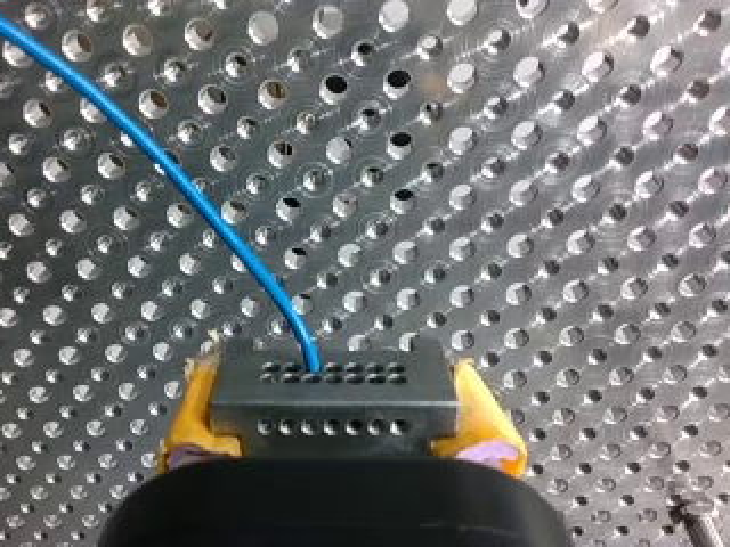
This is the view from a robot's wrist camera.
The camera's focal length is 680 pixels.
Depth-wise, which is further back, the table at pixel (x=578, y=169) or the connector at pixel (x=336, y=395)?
The table, it's more distant.

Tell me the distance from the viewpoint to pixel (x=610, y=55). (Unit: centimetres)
Depth: 21.5 centimetres.

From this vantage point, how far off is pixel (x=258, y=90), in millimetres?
Close to 222 millimetres.

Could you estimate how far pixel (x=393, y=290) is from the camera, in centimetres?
Roughly 25.9 centimetres.

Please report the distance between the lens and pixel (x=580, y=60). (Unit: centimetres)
Maybe 21.6 centimetres.

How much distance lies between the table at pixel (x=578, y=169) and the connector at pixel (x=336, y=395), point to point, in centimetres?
Looks like 15.2 centimetres.

